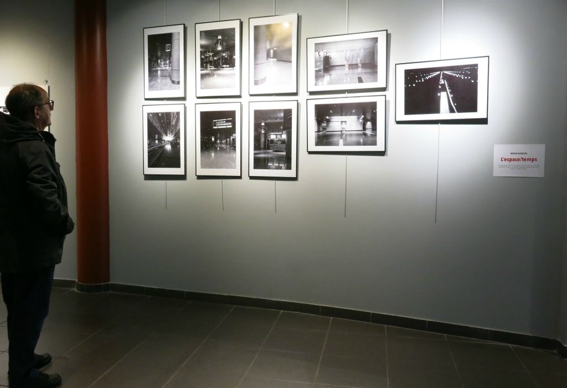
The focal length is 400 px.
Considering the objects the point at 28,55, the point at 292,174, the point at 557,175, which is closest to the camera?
the point at 557,175

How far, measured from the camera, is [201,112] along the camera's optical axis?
12.0ft

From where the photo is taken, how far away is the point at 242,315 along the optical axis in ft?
11.3

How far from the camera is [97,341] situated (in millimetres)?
2920

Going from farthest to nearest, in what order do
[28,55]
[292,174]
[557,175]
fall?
[28,55], [292,174], [557,175]

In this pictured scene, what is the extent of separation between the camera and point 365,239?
330cm

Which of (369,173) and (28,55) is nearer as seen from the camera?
(369,173)

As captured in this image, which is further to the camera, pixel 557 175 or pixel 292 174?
pixel 292 174

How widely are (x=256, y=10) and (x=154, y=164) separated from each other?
5.54 feet

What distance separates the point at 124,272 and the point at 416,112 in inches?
123

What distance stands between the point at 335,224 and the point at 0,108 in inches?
145

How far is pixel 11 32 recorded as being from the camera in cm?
420

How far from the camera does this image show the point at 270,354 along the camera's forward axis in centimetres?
275

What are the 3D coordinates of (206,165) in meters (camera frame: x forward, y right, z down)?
(3.68, -0.70, -0.26)

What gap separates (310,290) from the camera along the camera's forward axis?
3475 millimetres

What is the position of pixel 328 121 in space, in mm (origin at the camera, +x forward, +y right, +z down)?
(3318, 369, -600)

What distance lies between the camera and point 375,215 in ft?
10.7

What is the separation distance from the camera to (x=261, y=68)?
3.49 m

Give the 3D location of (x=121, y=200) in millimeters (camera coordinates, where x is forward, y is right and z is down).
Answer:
(4016, -1621, 61)

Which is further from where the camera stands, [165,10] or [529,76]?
[165,10]

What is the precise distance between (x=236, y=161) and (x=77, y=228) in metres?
1.86

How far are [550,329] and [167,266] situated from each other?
3.22 m

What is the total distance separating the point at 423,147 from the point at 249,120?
4.86 feet
